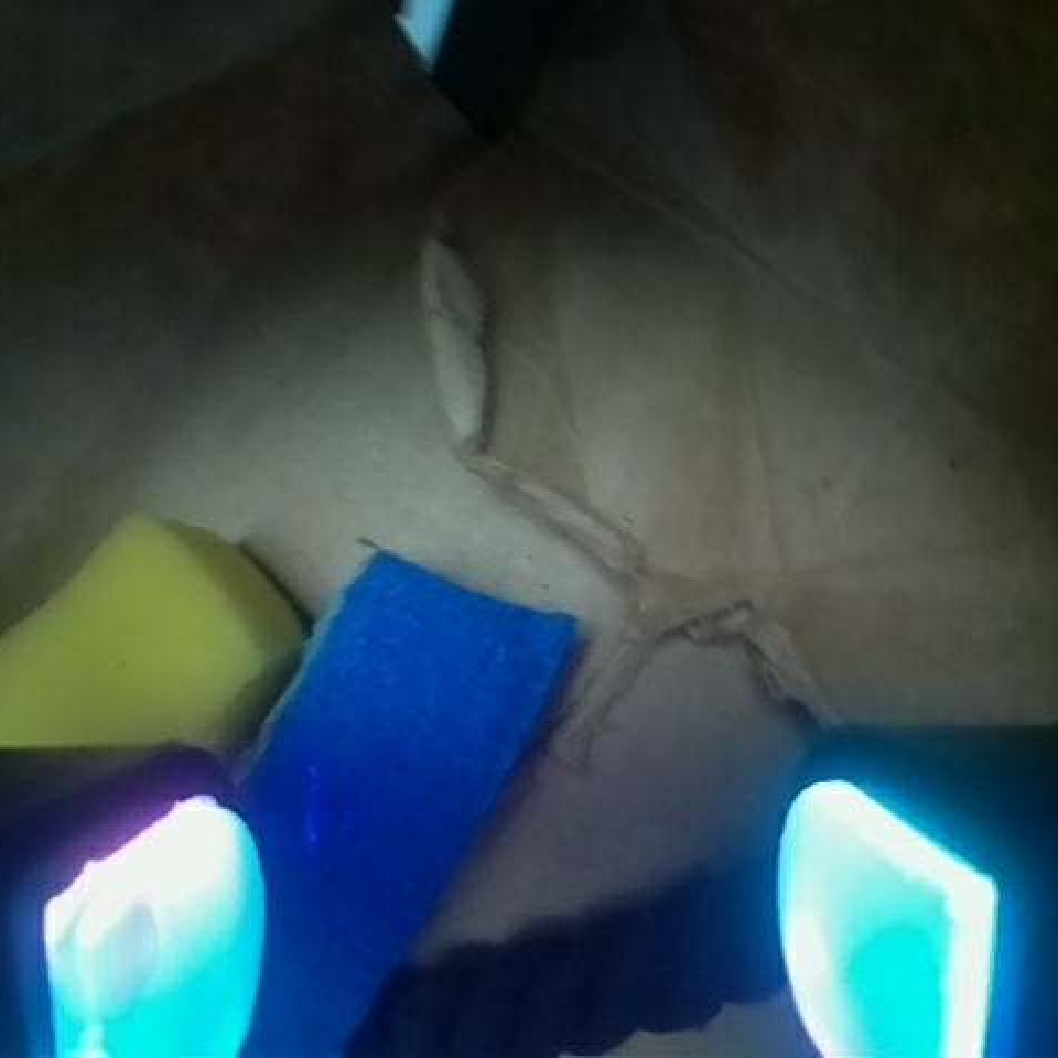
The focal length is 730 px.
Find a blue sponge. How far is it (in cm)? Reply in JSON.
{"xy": [402, 726], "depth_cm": 8.7}
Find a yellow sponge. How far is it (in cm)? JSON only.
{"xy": [166, 640], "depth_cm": 8.8}
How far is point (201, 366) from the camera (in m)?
0.113
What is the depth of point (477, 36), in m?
0.098
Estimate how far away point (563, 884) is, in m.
0.103
